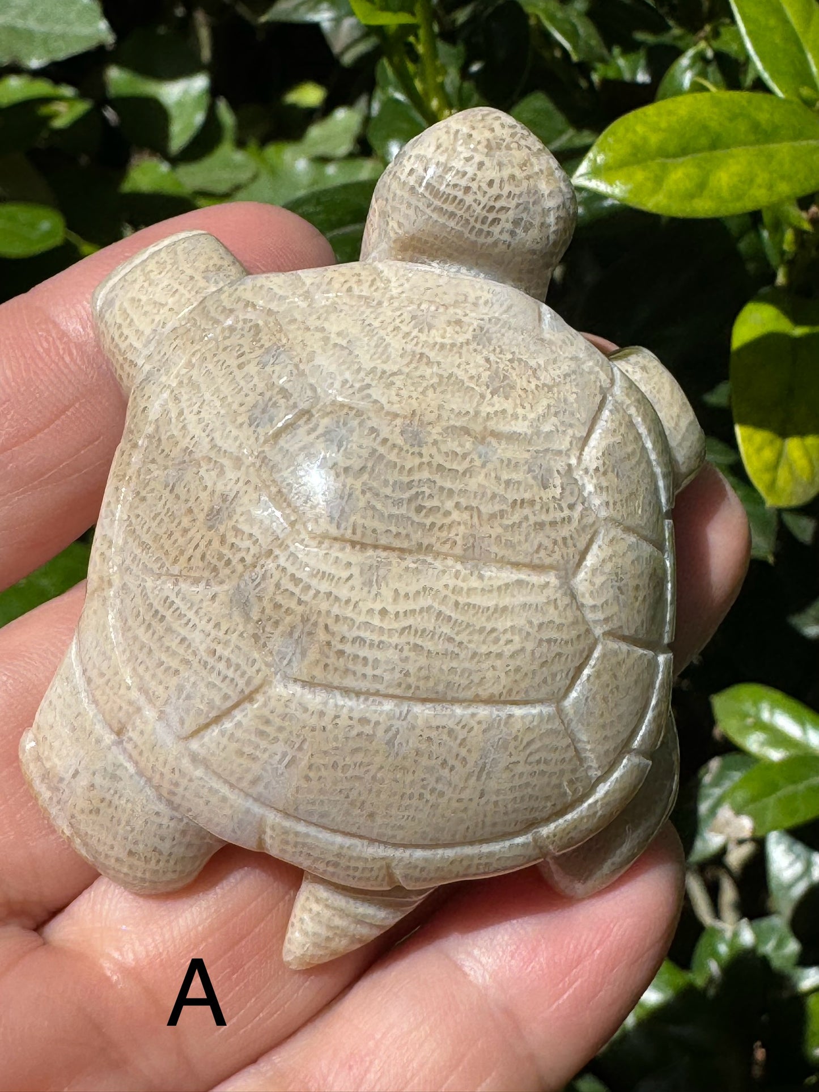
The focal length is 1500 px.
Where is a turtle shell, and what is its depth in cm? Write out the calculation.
Location: (385, 576)
Opposite edges: (293, 275), (476, 873)
Apparent size = sqrt((476 - 293)^2 + (873 - 275)^2) = 625 px
Actual size ≈ 5.0 cm
Depth = focal length * actual size / apparent size = 1500 * 5.0 / 625 = 12.0 cm
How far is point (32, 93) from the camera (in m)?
0.163
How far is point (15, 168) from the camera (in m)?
0.167
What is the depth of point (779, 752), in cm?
14.5
